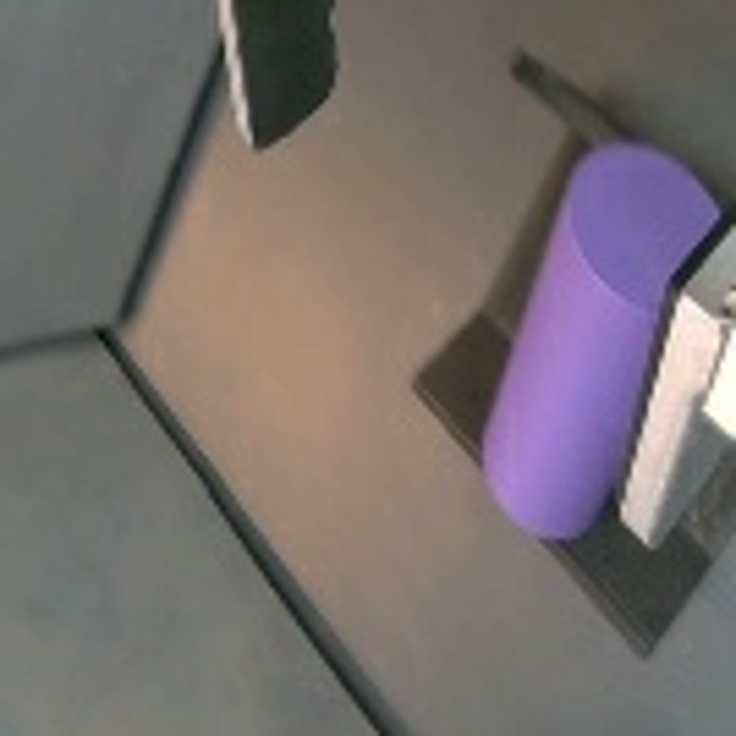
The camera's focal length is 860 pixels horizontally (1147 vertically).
Question: Does the spot at (74,315) lie beyond 1000 millimeters of the camera?
Answer: no

Question: Next, the distance between the spot at (189,30) and the spot at (557,271). [millimeters]
Answer: approx. 248 millimeters

Question: Check which of the spot at (667,639) and the spot at (557,271) is farther from the camera.
Answer: the spot at (667,639)

Question: How far is the spot at (74,315) away from the spot at (24,370), in millimeters?
Answer: approx. 37 millimeters

Question: What's the depth of the spot at (469,41) in this frame, in millimeters?
Answer: approx. 364 millimeters

Question: Need depth of the spot at (24,370) from the camera. [millimeters]
Answer: approx. 480 millimeters

